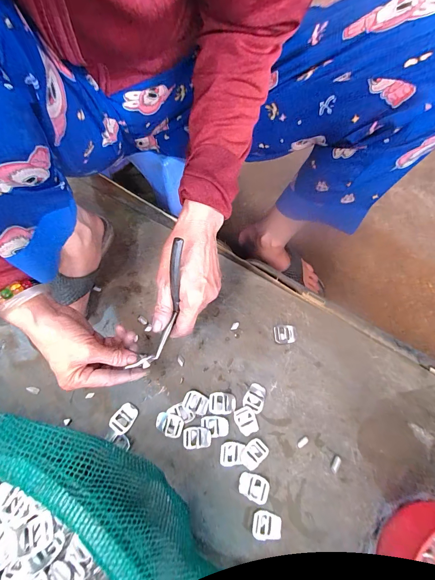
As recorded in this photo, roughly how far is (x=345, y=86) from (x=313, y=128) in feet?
0.181

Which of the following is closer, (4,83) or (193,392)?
(4,83)

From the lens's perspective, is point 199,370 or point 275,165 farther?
point 275,165

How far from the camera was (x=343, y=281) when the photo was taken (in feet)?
2.049

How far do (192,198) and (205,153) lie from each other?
4.8 centimetres

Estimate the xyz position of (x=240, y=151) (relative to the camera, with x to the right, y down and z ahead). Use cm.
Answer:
(2.4, -14.3, 27.9)

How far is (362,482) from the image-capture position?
1.242ft

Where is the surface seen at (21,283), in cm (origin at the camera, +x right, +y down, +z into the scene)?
(-20.0, -0.7, 27.7)

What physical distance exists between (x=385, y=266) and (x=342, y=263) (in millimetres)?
105

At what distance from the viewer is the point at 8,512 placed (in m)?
0.291

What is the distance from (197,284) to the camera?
275mm

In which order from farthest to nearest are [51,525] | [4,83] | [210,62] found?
[51,525], [210,62], [4,83]

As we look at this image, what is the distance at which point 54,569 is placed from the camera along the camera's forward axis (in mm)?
282

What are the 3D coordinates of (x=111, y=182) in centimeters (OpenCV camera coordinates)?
(-20.5, -20.7, 52.4)

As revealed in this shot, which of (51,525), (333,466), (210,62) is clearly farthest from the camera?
(333,466)

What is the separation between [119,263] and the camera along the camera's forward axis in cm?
47.5

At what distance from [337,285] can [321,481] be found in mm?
394

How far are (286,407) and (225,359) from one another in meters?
0.114

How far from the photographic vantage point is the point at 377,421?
1.323ft

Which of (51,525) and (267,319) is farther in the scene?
(267,319)

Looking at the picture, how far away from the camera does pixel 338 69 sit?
0.278 m

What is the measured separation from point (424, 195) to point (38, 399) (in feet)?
3.179

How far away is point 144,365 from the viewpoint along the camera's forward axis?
12.33 inches
